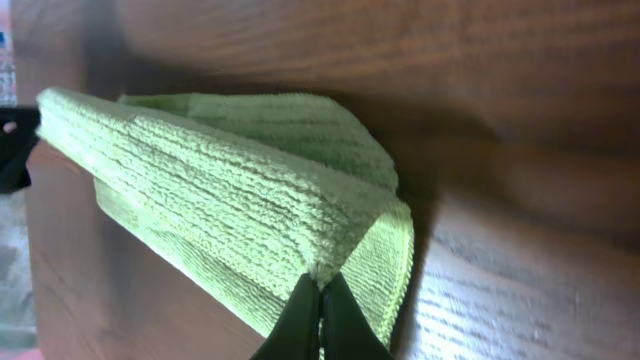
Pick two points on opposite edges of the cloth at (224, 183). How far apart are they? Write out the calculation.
Physical size ≈ 12.9 cm
Edge pixels: (216, 298), (231, 96)
Size in the image = sqrt((231 - 216)^2 + (298 - 96)^2) = 203 px
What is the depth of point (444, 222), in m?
0.120
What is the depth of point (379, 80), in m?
0.133
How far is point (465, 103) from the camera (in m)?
0.112
